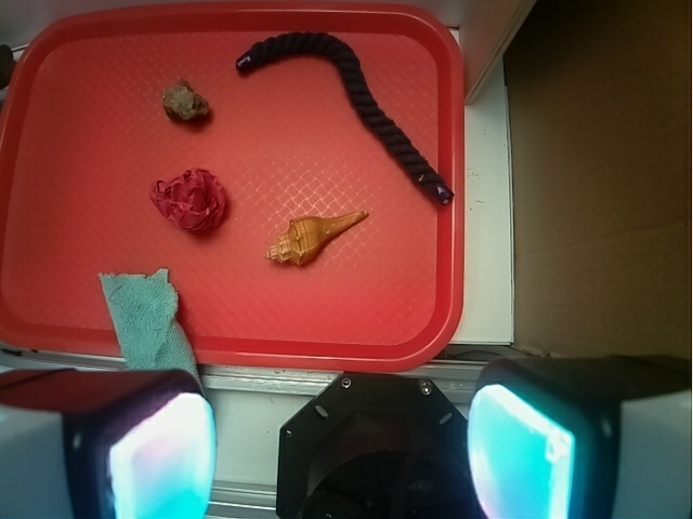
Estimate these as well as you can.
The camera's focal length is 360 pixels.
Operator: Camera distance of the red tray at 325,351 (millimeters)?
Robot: Approximately 271 millimetres
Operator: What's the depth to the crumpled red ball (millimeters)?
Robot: Approximately 251 millimetres
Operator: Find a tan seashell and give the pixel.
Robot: 312,237
